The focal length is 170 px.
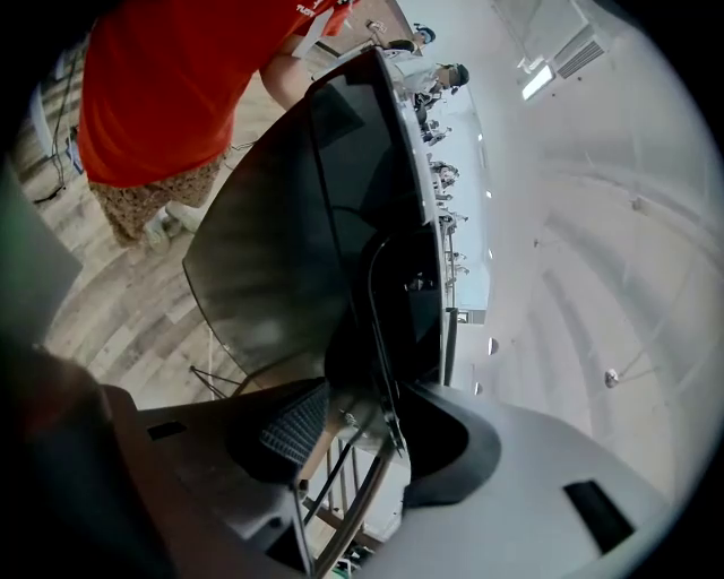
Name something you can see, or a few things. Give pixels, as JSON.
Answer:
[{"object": "fridge door", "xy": [284, 227]}]

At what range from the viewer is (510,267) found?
358.7 centimetres
